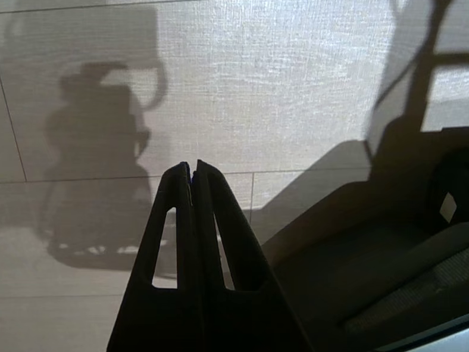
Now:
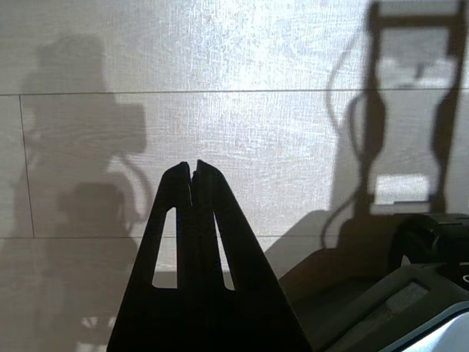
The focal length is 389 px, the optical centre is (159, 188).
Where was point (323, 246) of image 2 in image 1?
[353, 179]
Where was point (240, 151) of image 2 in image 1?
[261, 74]
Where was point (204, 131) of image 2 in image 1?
[217, 51]
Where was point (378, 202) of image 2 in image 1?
[423, 128]
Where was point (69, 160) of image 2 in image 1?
[55, 93]
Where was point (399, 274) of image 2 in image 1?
[452, 236]
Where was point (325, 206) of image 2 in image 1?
[359, 136]
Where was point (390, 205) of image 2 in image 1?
[437, 132]
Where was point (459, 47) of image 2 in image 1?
out of view
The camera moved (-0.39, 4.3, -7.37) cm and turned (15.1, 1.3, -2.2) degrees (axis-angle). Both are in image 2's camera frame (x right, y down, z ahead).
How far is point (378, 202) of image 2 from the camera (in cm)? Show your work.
In image 1: (423, 128)
Lens distortion: small
Without the rotation = (423, 128) rotated by (-15.1, -1.3, 2.2) degrees = (410, 241)
Parallax in y = 241 - 202 = 39 px
Pixels from centre = 241 - 188 = 53 px
Depth = (focal length × move down - pixels from centre × move ahead) / parallax = (389 × 4.3 - 53 × (-7.37)) / 39 = (1672.7 - (-390.61)) / 39 = 2063.31 / 39 = 52.9 cm
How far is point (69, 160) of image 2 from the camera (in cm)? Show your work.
In image 1: (55, 93)
Lens distortion: small
Without the rotation = (55, 93) rotated by (-15.1, -1.3, 2.2) degrees = (50, 193)
Parallax in y = 193 - 160 = 33 px
Pixels from centre = 193 - 188 = 5 px
Depth = (focal length × move down - pixels from centre × move ahead) / parallax = (389 × 4.3 - 5 × (-7.37)) / 33 = (1672.7 - (-36.85)) / 33 = 1709.55 / 33 = 51.8 cm
